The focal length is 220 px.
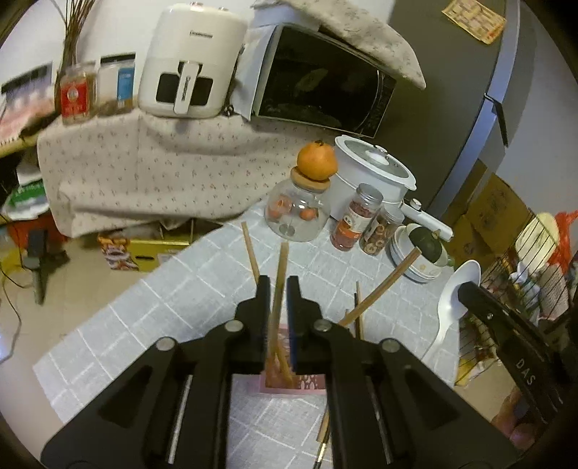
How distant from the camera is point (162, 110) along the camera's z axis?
40.9cm

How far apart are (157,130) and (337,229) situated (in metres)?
0.470

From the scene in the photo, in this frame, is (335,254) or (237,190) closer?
(335,254)

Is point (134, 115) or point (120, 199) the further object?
point (120, 199)

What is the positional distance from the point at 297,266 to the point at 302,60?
46.0 cm

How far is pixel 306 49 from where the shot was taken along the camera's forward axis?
1.261 feet

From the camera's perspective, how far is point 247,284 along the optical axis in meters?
0.353

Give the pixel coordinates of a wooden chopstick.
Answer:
[281, 267]

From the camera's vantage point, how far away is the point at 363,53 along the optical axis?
1.422ft

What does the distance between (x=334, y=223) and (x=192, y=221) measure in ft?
1.267

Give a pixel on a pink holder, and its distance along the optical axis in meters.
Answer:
[307, 384], 0.196 meters

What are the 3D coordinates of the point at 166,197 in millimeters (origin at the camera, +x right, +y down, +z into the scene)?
(-294, -80, 522)

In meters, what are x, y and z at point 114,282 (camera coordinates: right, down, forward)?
(-0.478, 0.159, 0.499)

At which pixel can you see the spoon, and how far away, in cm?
(446, 314), 12.8 cm

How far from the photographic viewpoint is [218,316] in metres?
0.295

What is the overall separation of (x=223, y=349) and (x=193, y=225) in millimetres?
585

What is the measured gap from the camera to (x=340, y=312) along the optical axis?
0.357 m

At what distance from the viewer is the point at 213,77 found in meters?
0.413

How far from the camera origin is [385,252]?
0.520m

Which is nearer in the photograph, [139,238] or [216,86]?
[216,86]
